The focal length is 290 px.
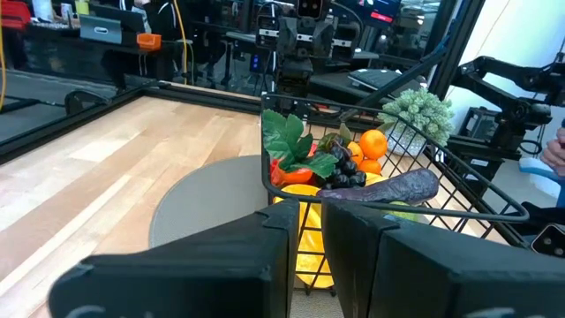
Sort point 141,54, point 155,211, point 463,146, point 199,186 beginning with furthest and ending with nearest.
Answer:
point 141,54 > point 463,146 > point 199,186 > point 155,211

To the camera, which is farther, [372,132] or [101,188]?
[372,132]

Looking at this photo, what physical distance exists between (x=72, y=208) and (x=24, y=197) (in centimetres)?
5.8

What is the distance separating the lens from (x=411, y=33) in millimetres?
2473

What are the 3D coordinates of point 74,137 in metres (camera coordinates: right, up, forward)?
(-0.355, 0.042, 0.478)

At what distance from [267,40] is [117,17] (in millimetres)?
1685

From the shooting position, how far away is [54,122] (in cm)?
47.8

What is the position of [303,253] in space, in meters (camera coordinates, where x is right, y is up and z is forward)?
(0.016, -0.080, 0.248)

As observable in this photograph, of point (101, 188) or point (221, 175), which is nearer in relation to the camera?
point (101, 188)

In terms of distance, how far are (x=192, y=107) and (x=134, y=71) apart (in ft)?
5.221

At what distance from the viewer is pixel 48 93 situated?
248.0cm

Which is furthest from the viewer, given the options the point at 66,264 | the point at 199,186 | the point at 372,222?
the point at 199,186

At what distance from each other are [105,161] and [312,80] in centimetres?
66.7

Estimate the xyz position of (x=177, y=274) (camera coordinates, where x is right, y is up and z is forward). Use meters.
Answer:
(-0.014, -0.015, 0.038)

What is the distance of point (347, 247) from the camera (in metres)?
0.082

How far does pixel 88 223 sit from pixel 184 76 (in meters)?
2.075

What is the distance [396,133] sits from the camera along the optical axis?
585 mm

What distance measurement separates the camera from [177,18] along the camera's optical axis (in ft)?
6.911

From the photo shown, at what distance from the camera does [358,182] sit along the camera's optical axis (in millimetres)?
322

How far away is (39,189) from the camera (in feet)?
1.112

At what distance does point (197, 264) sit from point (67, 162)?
47.3cm

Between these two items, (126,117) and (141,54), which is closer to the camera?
(126,117)

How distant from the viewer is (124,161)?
1.431 ft
